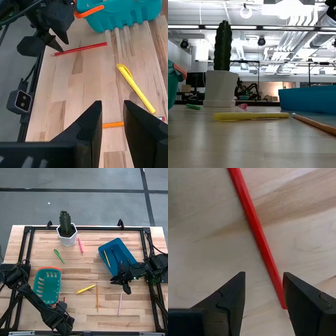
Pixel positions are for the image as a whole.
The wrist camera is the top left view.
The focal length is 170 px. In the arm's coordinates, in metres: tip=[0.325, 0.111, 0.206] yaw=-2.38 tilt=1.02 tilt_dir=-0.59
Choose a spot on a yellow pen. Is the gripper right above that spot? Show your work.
Yellow pen: pixel (135, 88)
Going straight down, the gripper lands at: (148, 161)
Error right in the picture ≈ -0.004 m
Error up in the picture ≈ 0.135 m
Picture right, in the arm's axes = (cos(yaw), sin(yaw)) = (cos(-2.38), sin(-2.38)) = (-0.724, -0.690)
Picture up, in the arm's axes = (-sin(yaw), cos(yaw)) = (0.690, -0.724)
Move = error right * picture right + error up * picture up = -0.004 * (-0.724, -0.690) + 0.135 * (0.690, -0.724) = (0.096, -0.095) m
New position = tip + move = (0.325, 0.111) + (0.096, -0.095) = (0.421, 0.016) m
Distance to move = sqrt(0.096^2 + (-0.095)^2) = 0.135 m
Lined up (within 0.02 m)? 0.135 >= 0.02, so no
